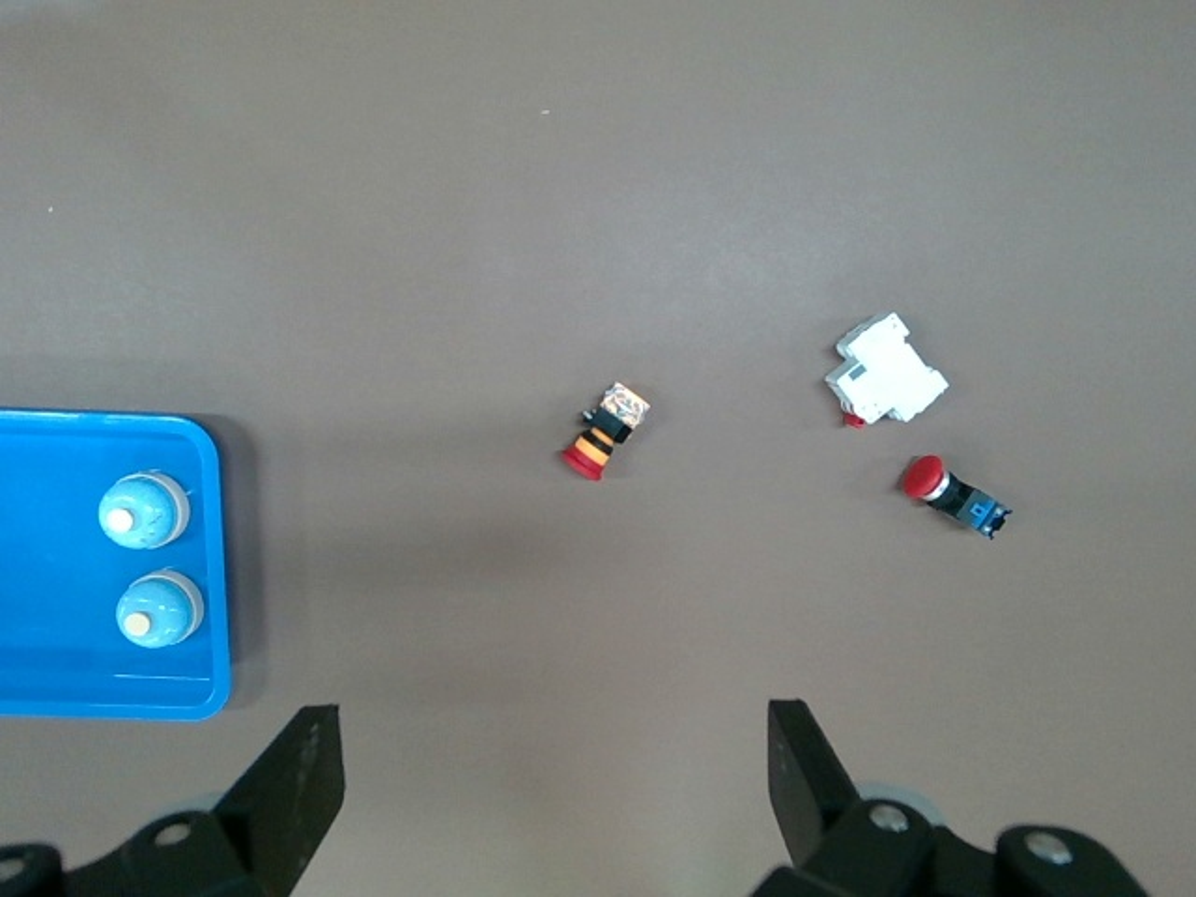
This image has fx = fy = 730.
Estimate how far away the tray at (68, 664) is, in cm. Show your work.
Actual size: about 26.1 cm
Edges: (115, 413), (115, 716)
Size in the image = 716 - 413 = 303 px
Depth = focal length * actual size / size in the image = 730 * 26.1 / 303 = 62.9 cm
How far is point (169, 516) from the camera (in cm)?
58.8
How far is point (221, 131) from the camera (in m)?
0.56
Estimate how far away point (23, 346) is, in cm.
59.5
